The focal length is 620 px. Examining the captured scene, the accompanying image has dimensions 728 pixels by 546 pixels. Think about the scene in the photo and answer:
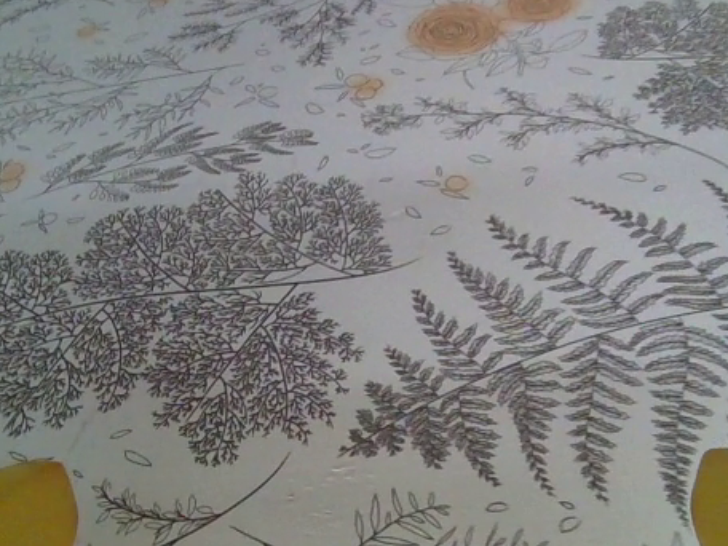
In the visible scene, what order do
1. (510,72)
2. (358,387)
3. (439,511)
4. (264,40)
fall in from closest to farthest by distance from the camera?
(439,511), (358,387), (510,72), (264,40)

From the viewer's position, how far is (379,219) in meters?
0.210

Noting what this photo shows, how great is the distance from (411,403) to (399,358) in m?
0.014

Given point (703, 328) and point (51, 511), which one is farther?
point (703, 328)

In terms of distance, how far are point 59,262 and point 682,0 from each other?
0.273 meters

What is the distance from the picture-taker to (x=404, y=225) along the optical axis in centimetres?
20.7

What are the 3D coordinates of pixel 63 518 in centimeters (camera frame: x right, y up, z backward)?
(-4.5, -3.7, -9.4)

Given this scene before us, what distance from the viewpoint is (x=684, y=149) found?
0.212 meters

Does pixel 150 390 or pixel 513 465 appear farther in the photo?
pixel 150 390

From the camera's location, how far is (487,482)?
0.507ft

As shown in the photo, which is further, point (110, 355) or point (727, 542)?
point (110, 355)

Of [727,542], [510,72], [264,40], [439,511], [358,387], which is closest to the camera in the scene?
[727,542]

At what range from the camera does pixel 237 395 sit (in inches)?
6.99

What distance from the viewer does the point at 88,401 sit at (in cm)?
18.2

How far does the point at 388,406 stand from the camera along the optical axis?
0.170m

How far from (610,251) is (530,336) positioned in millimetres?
40

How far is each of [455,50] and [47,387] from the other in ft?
0.655

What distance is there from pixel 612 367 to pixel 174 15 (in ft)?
0.859

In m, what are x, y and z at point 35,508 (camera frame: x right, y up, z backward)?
(-0.046, -0.033, -0.087)

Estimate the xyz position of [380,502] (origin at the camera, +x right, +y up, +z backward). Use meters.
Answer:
(0.004, -0.057, -0.155)

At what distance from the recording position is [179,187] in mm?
231

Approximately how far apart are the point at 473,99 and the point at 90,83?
172 mm

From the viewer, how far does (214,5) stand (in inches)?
12.06
